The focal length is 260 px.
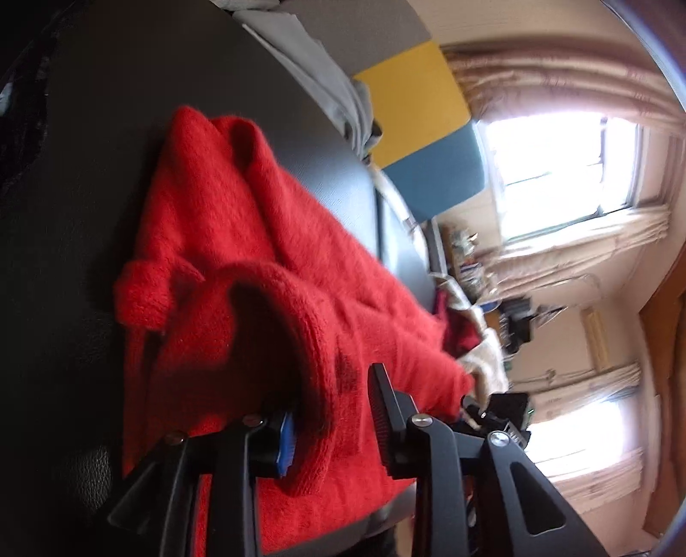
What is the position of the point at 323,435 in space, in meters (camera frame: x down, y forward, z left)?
(0.051, 0.090, 0.005)

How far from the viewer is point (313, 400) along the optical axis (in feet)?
0.294

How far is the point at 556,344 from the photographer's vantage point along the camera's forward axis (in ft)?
7.439

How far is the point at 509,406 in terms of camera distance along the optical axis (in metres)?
0.337

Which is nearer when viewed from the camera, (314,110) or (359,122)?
(314,110)

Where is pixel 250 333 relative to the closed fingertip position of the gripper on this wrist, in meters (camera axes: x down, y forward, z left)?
(-0.021, -0.031, 0.034)

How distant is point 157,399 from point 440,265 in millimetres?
1121

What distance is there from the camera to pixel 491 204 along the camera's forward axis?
4.516 feet

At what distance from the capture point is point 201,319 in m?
0.089

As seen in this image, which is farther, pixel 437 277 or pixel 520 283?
pixel 520 283

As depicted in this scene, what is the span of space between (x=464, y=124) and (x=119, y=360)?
1139 mm

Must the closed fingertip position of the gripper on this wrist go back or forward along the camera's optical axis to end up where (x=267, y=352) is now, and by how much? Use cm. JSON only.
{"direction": "back", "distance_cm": 2.8}

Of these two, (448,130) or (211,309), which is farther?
(448,130)

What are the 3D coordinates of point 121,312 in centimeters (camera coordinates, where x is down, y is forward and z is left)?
(0.5, 7.6, 8.2)

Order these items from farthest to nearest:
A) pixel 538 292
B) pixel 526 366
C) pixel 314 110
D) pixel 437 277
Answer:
pixel 526 366 → pixel 538 292 → pixel 437 277 → pixel 314 110

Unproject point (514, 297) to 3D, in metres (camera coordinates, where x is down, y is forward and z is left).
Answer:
(-0.010, 2.218, -1.781)

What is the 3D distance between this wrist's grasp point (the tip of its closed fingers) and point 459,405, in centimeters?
27.9

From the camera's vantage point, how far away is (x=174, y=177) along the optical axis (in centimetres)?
9.6

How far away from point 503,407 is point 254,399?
419mm

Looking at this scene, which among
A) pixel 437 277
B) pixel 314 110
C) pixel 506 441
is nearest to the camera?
pixel 506 441

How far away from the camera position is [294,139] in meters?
0.243

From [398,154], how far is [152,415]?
1.031m

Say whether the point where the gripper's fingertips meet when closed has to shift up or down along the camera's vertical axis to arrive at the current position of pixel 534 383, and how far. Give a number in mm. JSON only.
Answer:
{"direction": "down", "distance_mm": 941}

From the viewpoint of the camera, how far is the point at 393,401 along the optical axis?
3.42 inches

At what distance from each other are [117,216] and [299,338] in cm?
10.4

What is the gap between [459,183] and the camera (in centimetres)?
99.7

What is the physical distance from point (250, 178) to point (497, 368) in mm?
648
